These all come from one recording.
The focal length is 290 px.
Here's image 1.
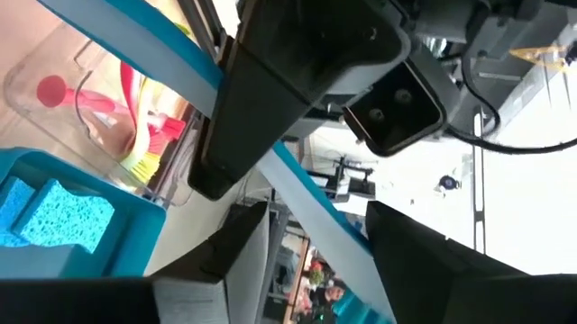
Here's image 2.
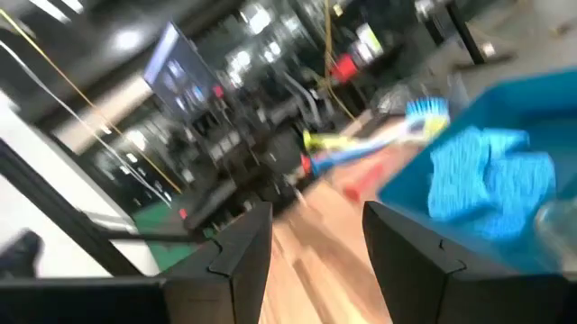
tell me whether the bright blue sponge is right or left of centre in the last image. Right.
